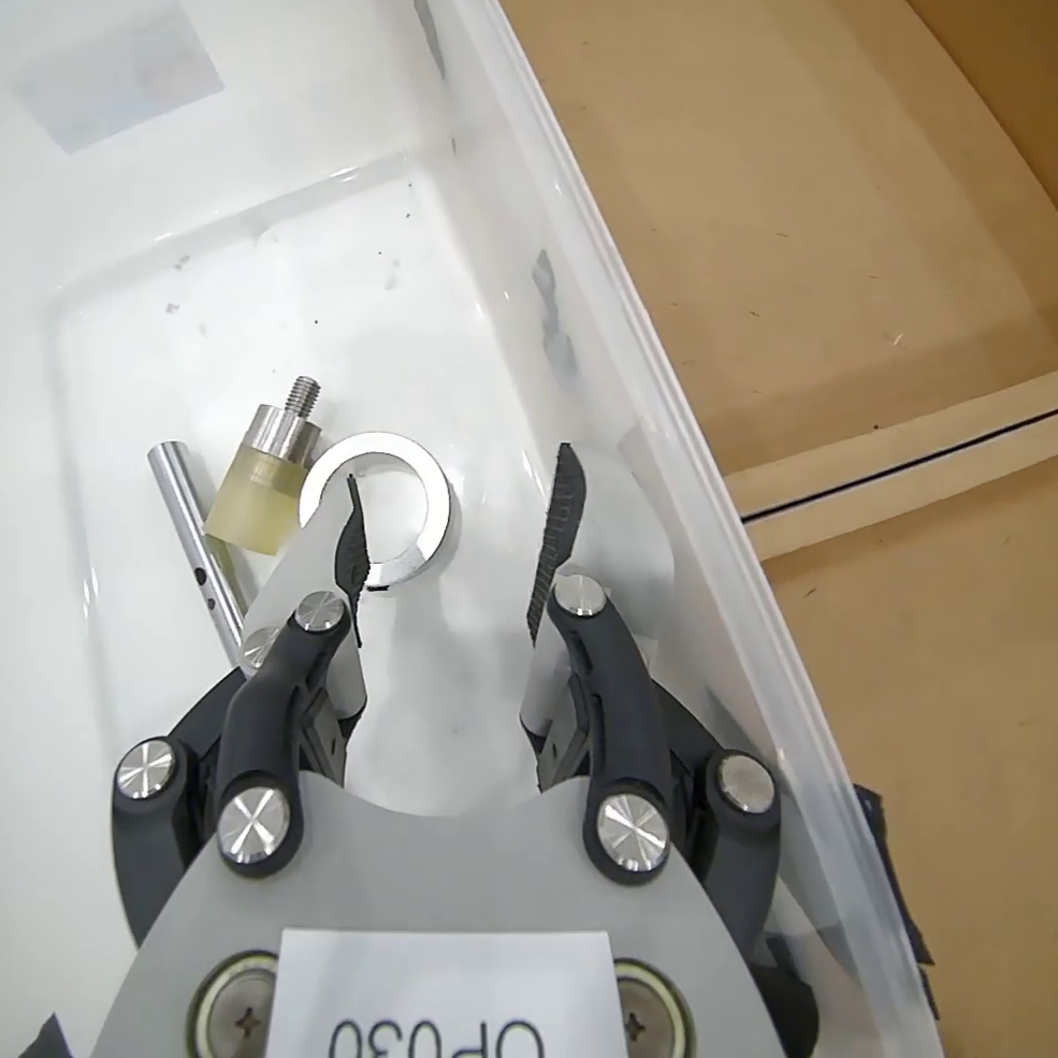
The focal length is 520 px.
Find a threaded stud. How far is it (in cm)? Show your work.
Pixel: (263, 470)
Edge pixels: (243, 548), (300, 377)
Size in pixels = √((300 - 243)² + (548 - 377)²) = 180 px
Real size ≈ 6.0 cm
Distance from the camera = focal length × real size / size in pixels = 520 × 6.0 / 180 = 17.3 cm
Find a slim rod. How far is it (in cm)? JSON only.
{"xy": [184, 516], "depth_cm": 18.3}
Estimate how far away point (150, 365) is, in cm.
20.9
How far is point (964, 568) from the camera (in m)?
0.152
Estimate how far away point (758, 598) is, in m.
0.081
